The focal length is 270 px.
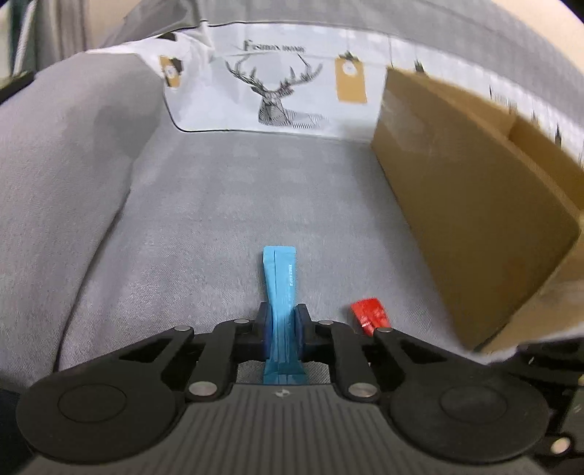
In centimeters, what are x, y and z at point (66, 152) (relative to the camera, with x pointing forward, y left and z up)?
(15.5, 17.5, 7.4)

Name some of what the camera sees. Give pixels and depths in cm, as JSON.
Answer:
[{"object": "grey woven-fabric sofa seat", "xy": [226, 219], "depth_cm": 24.7}, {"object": "long light-blue foil snack stick", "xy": [279, 285], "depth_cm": 17.3}]

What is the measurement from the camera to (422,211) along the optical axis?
23.6 cm

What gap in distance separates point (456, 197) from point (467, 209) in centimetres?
1.8

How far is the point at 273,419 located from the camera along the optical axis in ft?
0.164

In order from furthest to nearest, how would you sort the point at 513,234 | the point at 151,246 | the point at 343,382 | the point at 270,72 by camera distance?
the point at 270,72, the point at 151,246, the point at 513,234, the point at 343,382

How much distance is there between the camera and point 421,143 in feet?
0.776

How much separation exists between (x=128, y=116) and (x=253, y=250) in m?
0.209

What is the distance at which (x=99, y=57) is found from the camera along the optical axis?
215 millimetres

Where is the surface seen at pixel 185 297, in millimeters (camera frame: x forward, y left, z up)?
(185, 72, -37)

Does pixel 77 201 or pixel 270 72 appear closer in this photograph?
pixel 77 201

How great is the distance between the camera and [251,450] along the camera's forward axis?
41 mm

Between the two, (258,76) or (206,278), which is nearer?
(206,278)

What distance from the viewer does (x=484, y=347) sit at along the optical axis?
15.0cm

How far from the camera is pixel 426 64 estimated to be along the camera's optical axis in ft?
1.495

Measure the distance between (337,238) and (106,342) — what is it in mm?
203

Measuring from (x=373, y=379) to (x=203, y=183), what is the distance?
10.75 inches

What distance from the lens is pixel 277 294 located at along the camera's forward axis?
166 mm
